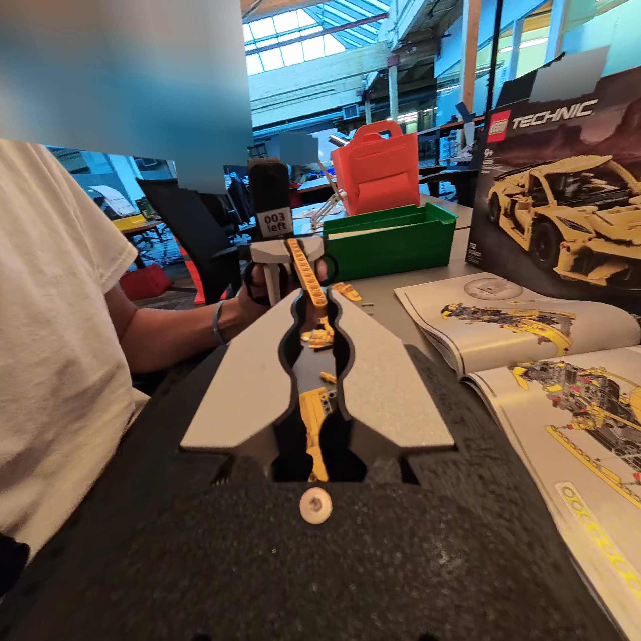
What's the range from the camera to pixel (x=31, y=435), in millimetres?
234 millimetres

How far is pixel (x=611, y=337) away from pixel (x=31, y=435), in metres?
0.570 metres

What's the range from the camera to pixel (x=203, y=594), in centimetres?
4.0 centimetres

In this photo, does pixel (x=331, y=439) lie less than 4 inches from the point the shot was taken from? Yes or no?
no

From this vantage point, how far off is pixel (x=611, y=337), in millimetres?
287 millimetres

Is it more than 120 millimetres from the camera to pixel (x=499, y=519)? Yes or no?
no

